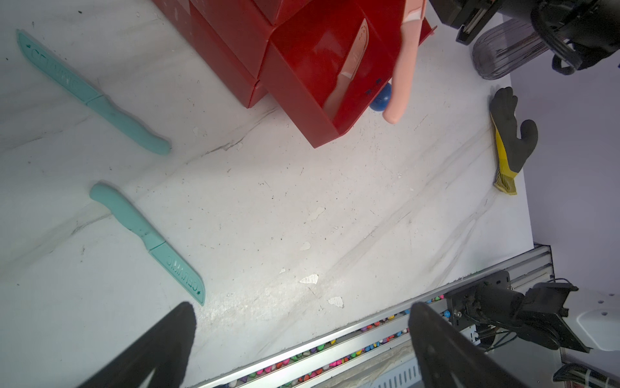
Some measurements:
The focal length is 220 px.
For alignment with the handle located at (126, 123), how should the TCP move across and up or down in its own frame, in cm? Answer in a sentence. Answer: Slide 20.4cm left and 4.1cm up.
On which side, left or right, of the fingers is the teal fruit knife located at (104, 194)? Tell me briefly. Answer: Hmm, left.
Range to the teal fruit knife located at (104, 194), in cm? Tell me briefly. Answer: Estimated at 23.4cm.
How far to go forward till I'm level with the handle located at (126, 123), in cm? Answer in a sentence. Answer: I'd say 19.2cm.
